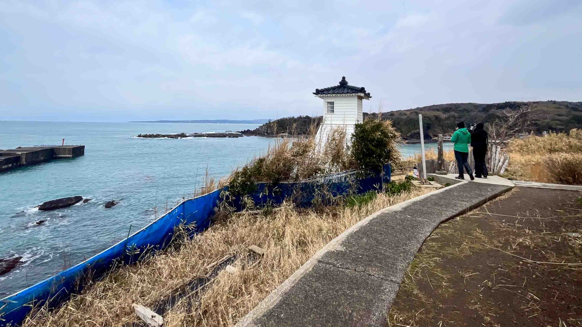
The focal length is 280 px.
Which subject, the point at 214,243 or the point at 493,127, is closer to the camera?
the point at 214,243

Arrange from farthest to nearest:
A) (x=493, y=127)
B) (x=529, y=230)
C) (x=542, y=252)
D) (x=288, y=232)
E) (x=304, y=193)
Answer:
(x=493, y=127) > (x=304, y=193) > (x=288, y=232) > (x=529, y=230) > (x=542, y=252)

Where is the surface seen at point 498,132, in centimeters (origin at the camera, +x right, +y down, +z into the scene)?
(1310, -196, 1810)

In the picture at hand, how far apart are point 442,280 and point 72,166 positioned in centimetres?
3376

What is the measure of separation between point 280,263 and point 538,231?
360 centimetres

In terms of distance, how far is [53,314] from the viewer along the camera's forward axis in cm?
372

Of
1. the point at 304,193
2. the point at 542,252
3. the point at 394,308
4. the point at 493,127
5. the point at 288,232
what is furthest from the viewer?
the point at 493,127

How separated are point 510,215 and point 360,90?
33.1 ft

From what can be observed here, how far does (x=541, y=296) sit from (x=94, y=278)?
5733 millimetres

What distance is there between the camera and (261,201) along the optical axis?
723 cm

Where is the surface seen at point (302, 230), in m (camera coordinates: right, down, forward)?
(0.22, 1.28, 5.44)

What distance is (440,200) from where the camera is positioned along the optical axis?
18.4 ft

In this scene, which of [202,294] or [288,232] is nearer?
[202,294]

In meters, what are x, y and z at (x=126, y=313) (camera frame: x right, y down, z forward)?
(-2.27, 2.07, 3.84)

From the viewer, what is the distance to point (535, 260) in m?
3.16

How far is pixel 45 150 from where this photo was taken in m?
31.8

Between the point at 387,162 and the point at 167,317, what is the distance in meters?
7.13

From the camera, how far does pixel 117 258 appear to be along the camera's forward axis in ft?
15.6

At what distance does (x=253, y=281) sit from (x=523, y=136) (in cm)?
3551

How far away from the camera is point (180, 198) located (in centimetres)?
1330

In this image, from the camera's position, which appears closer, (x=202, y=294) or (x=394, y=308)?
(x=394, y=308)

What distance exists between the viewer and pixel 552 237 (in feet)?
12.1

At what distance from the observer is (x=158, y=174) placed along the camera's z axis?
21458 mm
